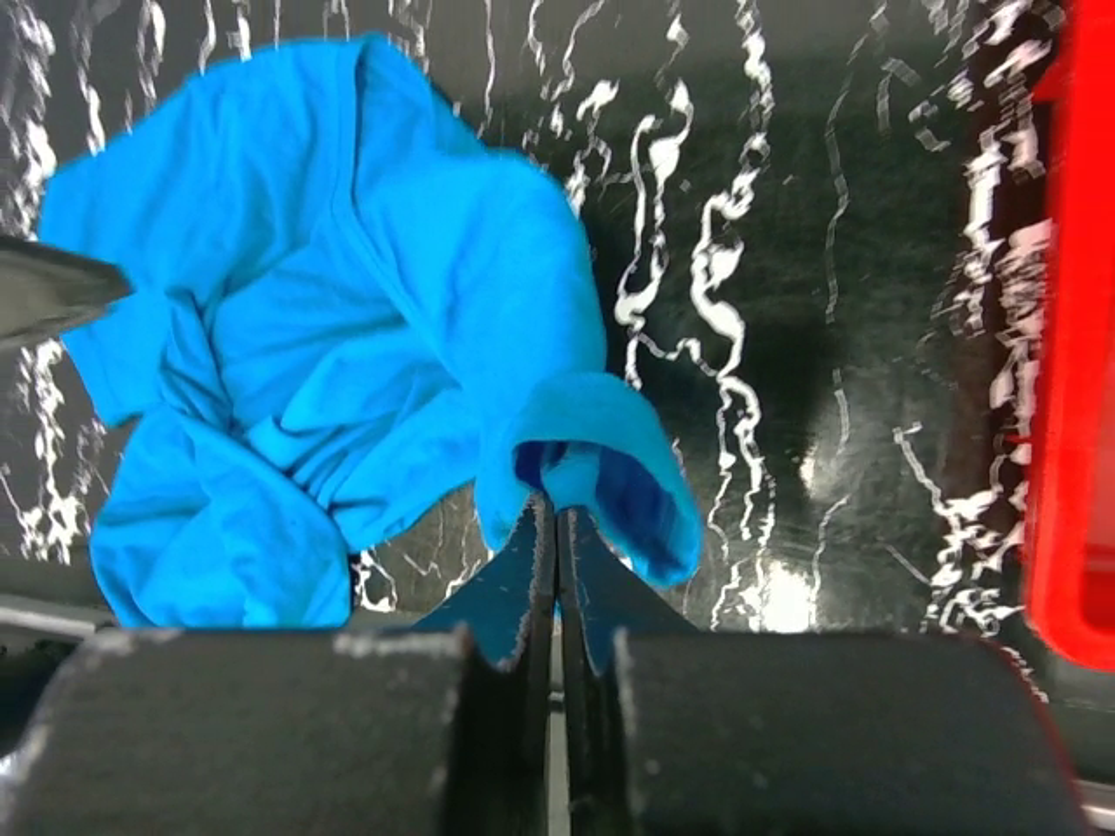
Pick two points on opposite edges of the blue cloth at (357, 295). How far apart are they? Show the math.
Actual size: about 29.0 cm
Edge pixels: (316, 42), (396, 534)
Size in pixels = sqrt((396 - 316)^2 + (534 - 42)^2) = 498 px
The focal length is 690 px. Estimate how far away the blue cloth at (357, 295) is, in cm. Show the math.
Depth = focal length * actual size / size in pixels = 690 * 29.0 / 498 = 40.2 cm
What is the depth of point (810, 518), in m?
0.331
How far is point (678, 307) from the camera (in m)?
0.345
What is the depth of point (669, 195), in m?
0.344
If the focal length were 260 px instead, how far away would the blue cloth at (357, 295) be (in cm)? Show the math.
Depth = focal length * actual size / size in pixels = 260 * 29.0 / 498 = 15.1 cm
